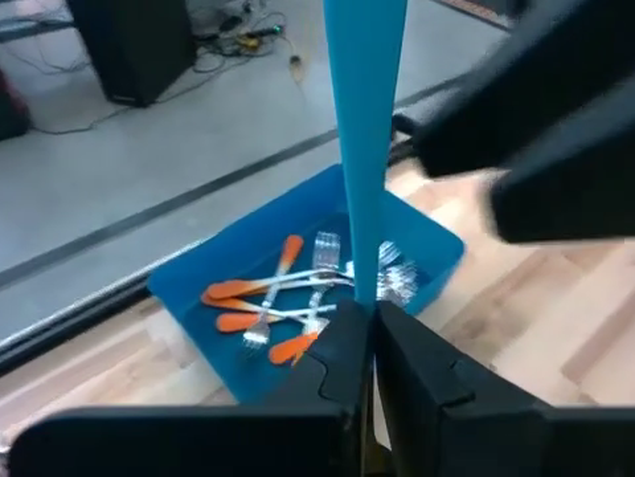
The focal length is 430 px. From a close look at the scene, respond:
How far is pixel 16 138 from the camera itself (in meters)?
2.241

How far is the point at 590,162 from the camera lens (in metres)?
0.060

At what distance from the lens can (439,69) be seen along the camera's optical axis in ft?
8.606

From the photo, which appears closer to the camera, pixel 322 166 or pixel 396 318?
pixel 396 318

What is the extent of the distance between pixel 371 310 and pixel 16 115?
2.660 meters

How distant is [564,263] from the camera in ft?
1.554

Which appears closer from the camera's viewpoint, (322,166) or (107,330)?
(107,330)

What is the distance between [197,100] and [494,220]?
2593 millimetres

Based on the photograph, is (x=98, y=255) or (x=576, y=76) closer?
(x=576, y=76)

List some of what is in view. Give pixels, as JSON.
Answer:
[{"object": "teal-handled fork", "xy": [365, 146]}]

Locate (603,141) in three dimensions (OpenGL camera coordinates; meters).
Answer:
(0.040, 0.014, -0.059)

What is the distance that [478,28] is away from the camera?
3.014 meters

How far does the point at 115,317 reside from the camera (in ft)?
1.465

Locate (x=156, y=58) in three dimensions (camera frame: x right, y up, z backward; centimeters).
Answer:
(-87.9, 98.2, -237.2)

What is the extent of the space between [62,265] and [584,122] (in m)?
1.881

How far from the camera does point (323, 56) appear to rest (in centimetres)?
276.3

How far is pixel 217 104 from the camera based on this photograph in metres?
2.412

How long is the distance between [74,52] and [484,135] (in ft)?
10.491
